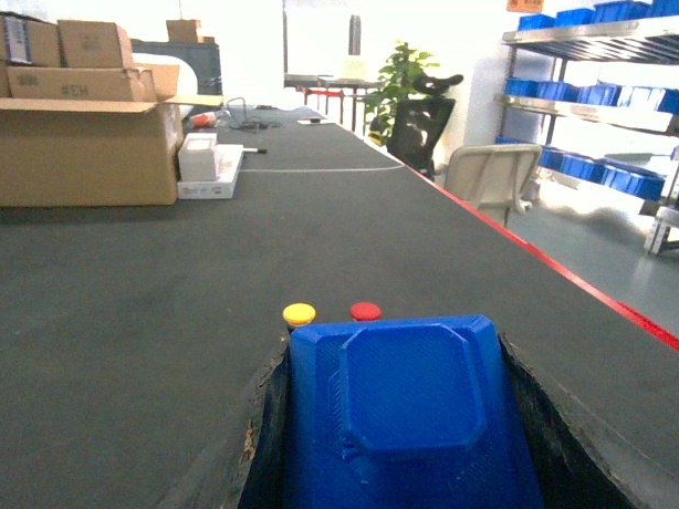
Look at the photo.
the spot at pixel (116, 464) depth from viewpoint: 42.6 centimetres
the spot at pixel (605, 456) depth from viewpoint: 6.4 centimetres
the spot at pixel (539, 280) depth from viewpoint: 82.7 centimetres
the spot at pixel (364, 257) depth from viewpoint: 89.1 centimetres
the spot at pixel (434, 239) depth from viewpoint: 99.3 centimetres
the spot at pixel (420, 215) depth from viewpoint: 114.6 centimetres
